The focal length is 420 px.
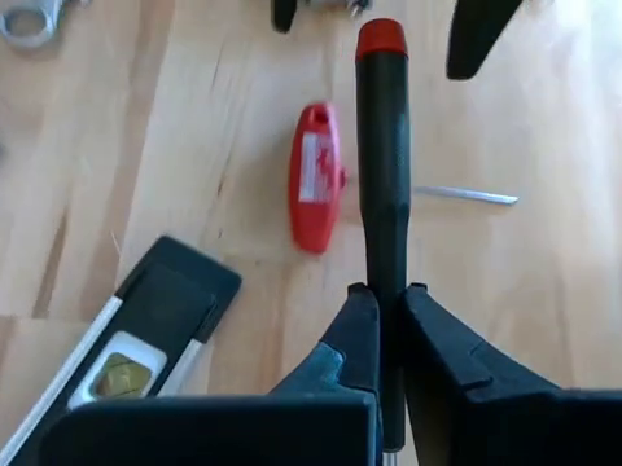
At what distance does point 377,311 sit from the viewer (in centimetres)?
8.8

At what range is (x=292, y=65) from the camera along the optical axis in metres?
0.229

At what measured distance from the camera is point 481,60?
10.9 cm

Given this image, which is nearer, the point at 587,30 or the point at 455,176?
the point at 455,176

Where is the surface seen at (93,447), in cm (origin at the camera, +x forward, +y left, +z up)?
(3.8, 1.9, -1.9)

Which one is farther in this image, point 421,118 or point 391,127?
point 421,118

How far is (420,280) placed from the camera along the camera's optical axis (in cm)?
20.7

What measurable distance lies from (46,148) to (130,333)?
94 mm

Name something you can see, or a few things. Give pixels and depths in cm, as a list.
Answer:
- red-handled screwdriver [314,175]: 19.8 cm
- black handle [381,277]: 10.2 cm
- red cap [381,38]: 10.7 cm

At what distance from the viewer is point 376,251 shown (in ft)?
0.339

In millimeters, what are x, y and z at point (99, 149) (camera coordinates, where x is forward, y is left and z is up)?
(201, 96, 38)

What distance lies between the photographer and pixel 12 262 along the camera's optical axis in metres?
0.183

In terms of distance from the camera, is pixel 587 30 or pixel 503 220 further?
pixel 587 30

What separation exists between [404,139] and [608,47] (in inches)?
10.60

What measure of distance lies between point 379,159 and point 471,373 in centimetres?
5.9

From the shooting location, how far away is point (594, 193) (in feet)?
0.782

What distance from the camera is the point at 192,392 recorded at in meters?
0.179

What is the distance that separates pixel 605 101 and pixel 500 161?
0.100 meters
